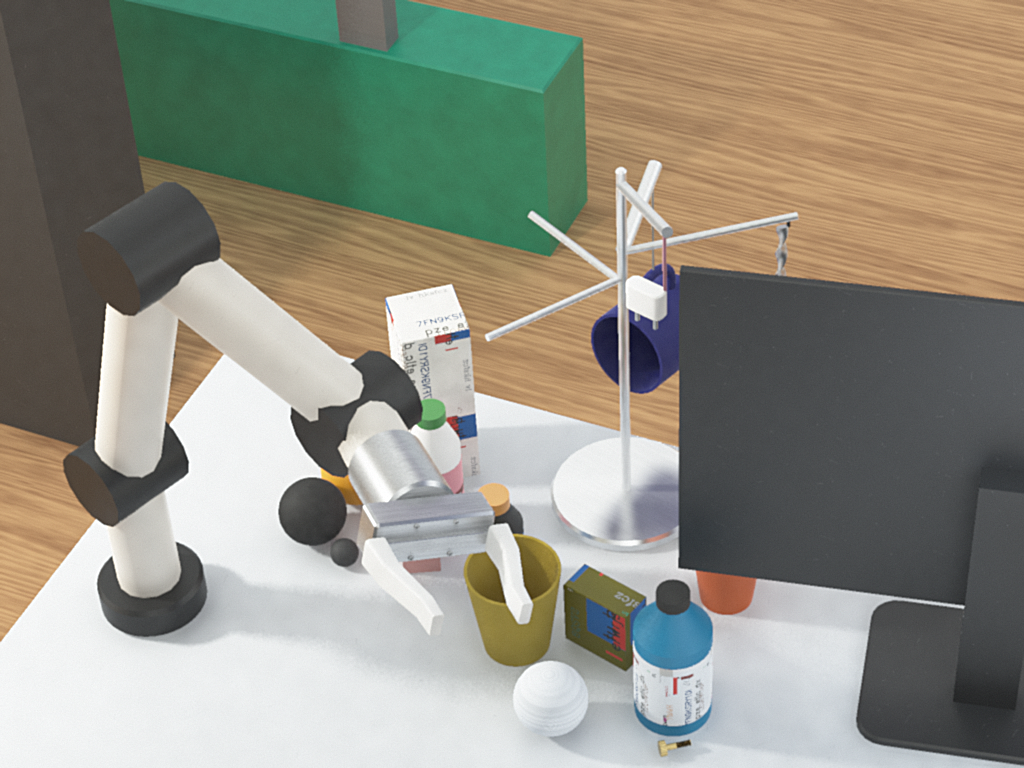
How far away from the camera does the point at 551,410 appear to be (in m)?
3.85

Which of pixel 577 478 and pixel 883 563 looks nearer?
pixel 883 563

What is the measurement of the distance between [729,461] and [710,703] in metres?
0.24

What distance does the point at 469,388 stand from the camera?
2.32m

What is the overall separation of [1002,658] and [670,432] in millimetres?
1720

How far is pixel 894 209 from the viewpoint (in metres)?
4.19

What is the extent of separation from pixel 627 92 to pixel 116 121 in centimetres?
119.3

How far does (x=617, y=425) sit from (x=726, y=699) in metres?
1.66

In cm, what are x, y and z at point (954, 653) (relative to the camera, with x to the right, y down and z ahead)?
(40.3, 24.5, 218.8)

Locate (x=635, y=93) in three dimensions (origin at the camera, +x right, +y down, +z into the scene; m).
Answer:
(0.230, -0.541, 4.472)

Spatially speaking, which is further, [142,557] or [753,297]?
[142,557]

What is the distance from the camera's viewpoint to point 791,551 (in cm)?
210.1

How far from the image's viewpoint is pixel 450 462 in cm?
227.1

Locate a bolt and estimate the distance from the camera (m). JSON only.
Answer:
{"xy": [671, 746], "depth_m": 2.125}

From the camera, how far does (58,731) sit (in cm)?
218.0

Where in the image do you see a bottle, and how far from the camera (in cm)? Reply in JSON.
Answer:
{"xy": [673, 662], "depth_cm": 207.7}

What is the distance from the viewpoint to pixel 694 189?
425.2 cm

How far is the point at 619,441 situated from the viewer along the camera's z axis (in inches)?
94.75

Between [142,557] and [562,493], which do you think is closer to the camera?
[142,557]
